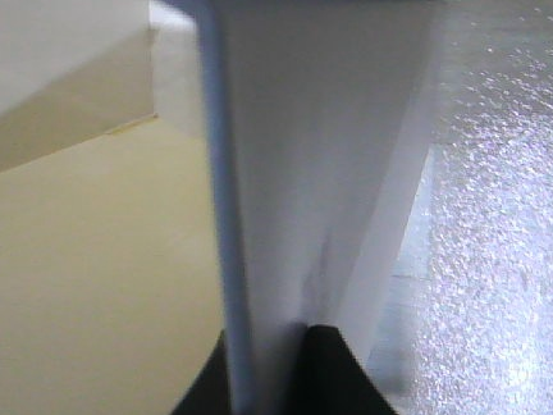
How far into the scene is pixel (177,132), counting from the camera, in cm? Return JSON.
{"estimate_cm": 53.9}
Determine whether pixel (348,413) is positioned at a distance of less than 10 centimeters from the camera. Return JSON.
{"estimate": true}
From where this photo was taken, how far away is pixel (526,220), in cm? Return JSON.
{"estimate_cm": 56.4}
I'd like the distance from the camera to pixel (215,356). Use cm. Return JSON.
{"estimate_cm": 10.1}
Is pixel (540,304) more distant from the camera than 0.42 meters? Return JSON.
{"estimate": true}
